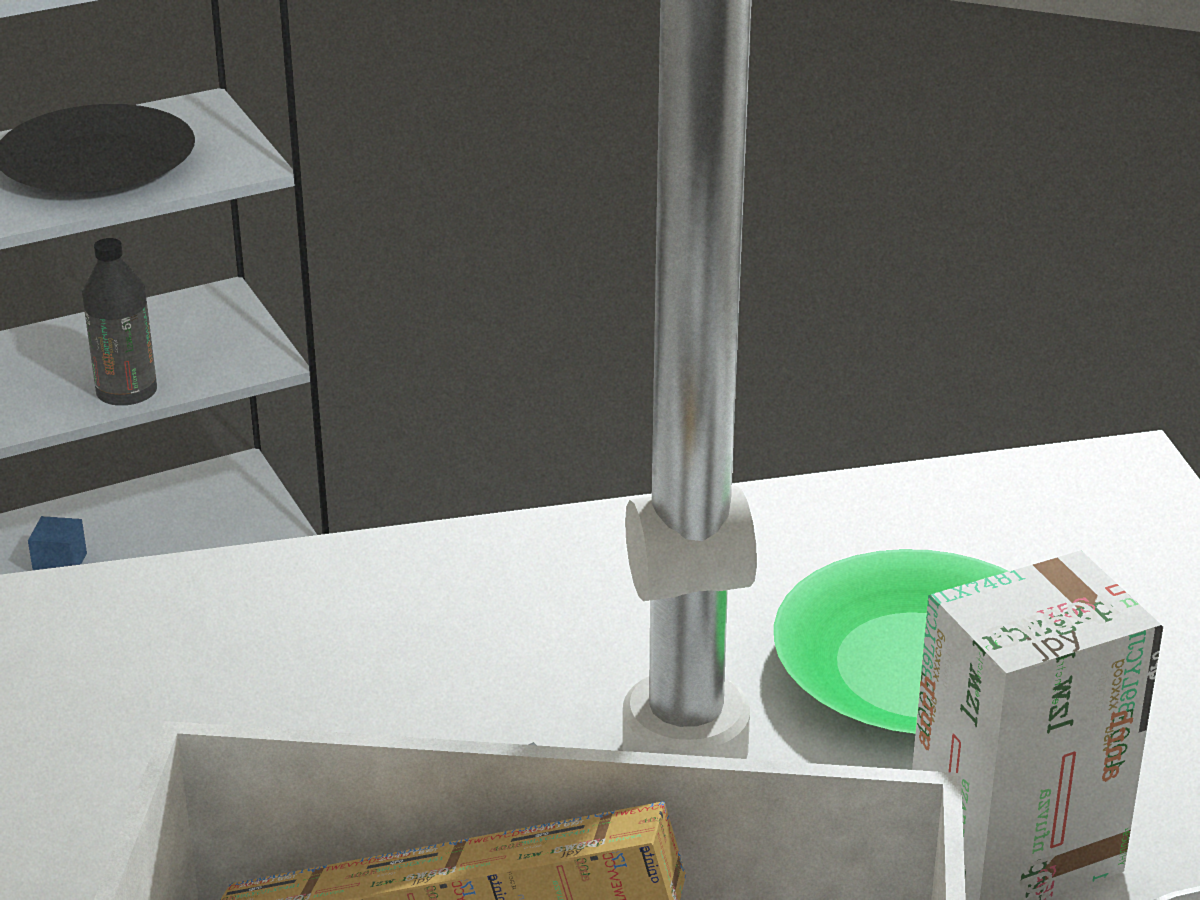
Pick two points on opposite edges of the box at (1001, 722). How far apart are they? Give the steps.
Actual span ≈ 11.2 cm
Edges: (917, 715), (1145, 736)
Apparent span = √((1145 − 917)² + (736 − 715)²) = 229 px
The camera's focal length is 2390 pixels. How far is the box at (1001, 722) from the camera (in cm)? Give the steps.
Distance from the camera = focal length × actual span ÷ apparent span = 2390 × 11.2 ÷ 229 = 116.9 cm
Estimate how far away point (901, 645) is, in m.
1.383
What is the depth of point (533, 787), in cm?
113.6
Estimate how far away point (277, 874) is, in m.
1.154
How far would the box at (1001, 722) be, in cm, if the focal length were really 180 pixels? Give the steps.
Distance from the camera = focal length × actual span ÷ apparent span = 180 × 11.2 ÷ 229 = 8.8 cm
